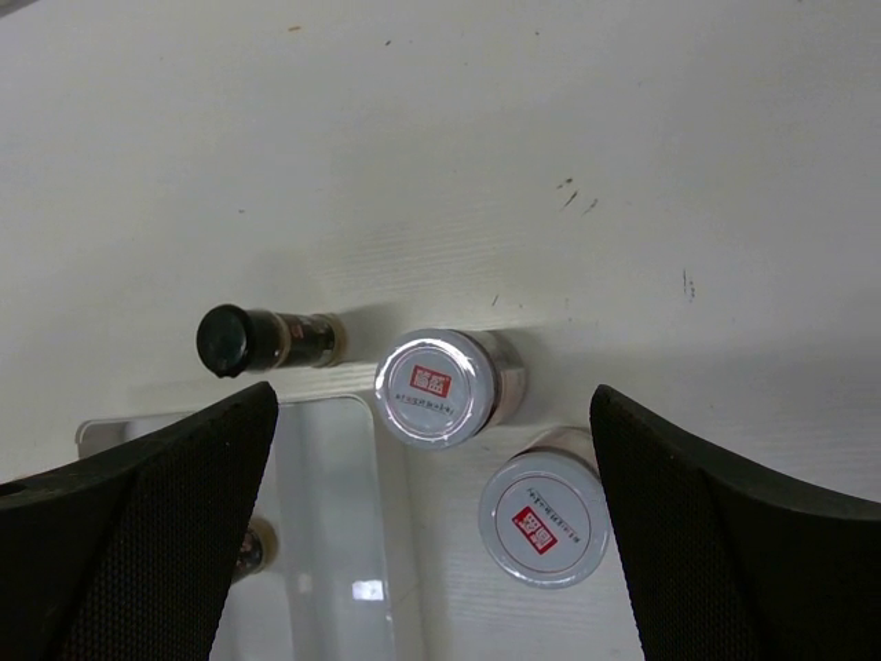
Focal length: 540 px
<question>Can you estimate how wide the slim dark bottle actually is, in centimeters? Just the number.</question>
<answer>3.4</answer>
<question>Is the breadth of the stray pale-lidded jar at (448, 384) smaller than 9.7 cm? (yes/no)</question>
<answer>Yes.</answer>
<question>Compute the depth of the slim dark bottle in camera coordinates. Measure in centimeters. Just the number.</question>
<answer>29.6</answer>
